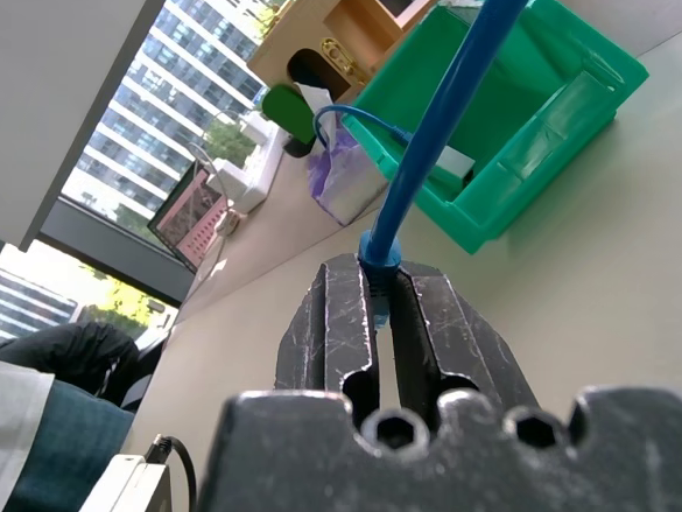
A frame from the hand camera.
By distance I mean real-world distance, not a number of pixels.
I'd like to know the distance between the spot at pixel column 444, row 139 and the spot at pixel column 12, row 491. Best guess: 64.2 centimeters.
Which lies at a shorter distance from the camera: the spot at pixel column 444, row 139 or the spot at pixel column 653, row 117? The nearer one is the spot at pixel column 444, row 139.
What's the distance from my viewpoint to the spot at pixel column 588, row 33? Depth: 20.5 centimeters.
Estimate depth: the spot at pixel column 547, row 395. I'd say 19.8 centimeters.
